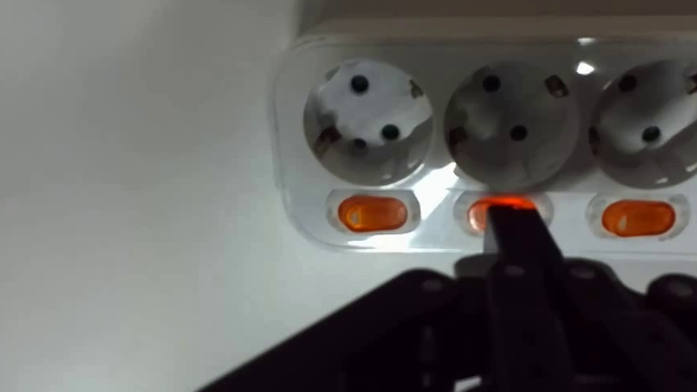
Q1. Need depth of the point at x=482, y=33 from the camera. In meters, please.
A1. 0.165

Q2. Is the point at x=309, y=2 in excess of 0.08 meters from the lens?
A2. Yes.

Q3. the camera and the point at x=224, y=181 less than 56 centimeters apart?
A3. Yes.

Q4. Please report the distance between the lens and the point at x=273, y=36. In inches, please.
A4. 8.3

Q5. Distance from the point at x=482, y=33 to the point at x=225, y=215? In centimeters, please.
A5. 12.7

